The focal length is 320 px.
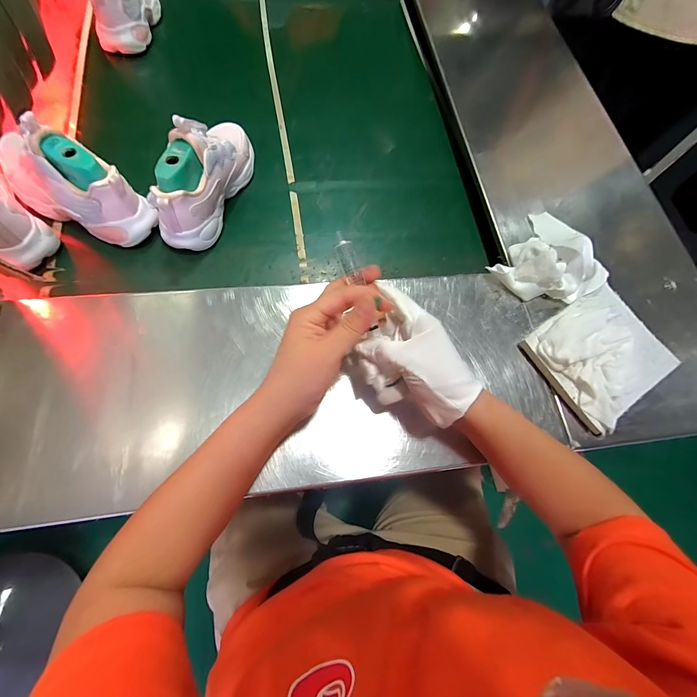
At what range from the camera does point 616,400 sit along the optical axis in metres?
0.362

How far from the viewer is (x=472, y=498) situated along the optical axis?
52.6 cm

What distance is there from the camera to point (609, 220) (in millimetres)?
489

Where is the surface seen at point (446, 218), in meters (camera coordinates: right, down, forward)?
(0.152, -0.202, 0.501)

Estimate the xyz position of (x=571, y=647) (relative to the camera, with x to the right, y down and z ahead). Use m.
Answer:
(0.142, 0.190, 0.205)

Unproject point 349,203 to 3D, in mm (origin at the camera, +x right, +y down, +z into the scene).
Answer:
(1, -223, 497)

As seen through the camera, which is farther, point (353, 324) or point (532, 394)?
point (532, 394)

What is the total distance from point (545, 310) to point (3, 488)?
618 millimetres

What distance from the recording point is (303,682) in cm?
18.8

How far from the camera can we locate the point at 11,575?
34.51 inches

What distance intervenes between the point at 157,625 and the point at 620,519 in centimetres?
36.9

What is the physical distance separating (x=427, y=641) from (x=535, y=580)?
1.383ft

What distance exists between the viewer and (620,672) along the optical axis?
184 mm

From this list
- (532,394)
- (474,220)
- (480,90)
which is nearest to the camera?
(532,394)

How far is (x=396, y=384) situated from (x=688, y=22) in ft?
3.412

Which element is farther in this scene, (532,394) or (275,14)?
(275,14)

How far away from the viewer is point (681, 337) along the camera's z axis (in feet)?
1.404

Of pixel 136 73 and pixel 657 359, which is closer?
pixel 657 359

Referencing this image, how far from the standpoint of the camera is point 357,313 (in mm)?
253

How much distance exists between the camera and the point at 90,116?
19.84 inches

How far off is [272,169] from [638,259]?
561mm

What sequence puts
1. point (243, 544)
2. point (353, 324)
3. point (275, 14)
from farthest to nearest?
point (275, 14) → point (243, 544) → point (353, 324)

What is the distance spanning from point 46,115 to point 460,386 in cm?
70.7
